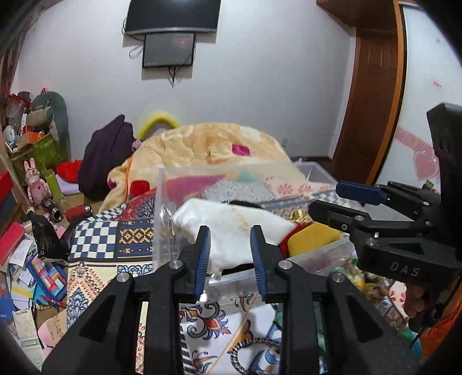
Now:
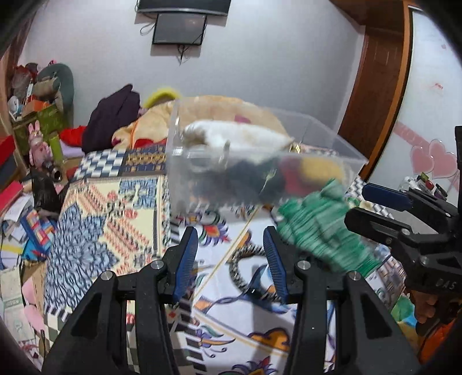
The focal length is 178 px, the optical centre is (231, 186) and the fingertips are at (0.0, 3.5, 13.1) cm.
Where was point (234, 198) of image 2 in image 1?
[232, 285]
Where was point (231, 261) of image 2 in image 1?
[232, 352]
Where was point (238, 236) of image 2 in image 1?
[238, 327]
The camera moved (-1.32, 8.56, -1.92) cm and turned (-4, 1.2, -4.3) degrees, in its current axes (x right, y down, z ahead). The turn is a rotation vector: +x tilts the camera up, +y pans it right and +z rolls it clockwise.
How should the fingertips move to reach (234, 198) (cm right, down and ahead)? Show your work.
Same point in image 1: (232, 285)
Lens distortion: too large to triangulate
Depth by eye ≈ 18.1 cm
Right of the camera = (x - centre x) * depth / focal length = (234 - 231) * 18.1 / 178 = 0.3 cm
Down from the camera = (y - centre y) * depth / focal length = (198 - 186) * 18.1 / 178 = 1.2 cm
From the fingertips = (right, down, depth) - fingertips = (0.3, 1.2, 18.1) - (0.0, 3.5, 13.1) = (0.3, -2.3, 5.0) cm
Between the fingers? no
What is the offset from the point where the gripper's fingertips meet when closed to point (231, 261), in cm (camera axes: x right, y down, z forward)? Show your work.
Same point in image 1: (232, 352)
Lens distortion: too large to triangulate
Depth by eye ≈ 14.6 cm
Right of the camera ≈ 0.0 cm
Down from the camera ≈ 6.6 cm
From the fingertips = (right, down, depth) - fingertips = (0.0, 6.6, 14.6) - (0.0, 3.5, 13.1) = (0.0, 3.1, 1.5) cm
Between the fingers? no
